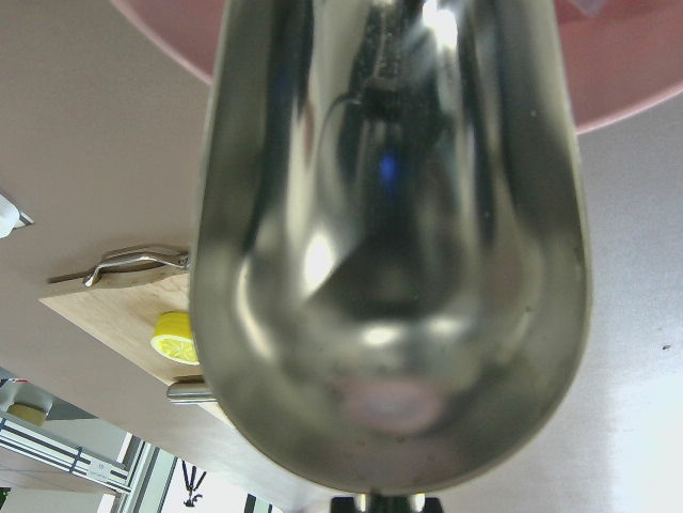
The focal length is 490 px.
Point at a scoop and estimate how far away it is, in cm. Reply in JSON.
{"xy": [390, 288], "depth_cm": 11.7}
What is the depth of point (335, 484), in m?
0.11
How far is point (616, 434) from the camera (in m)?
0.57
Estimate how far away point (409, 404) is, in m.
0.11
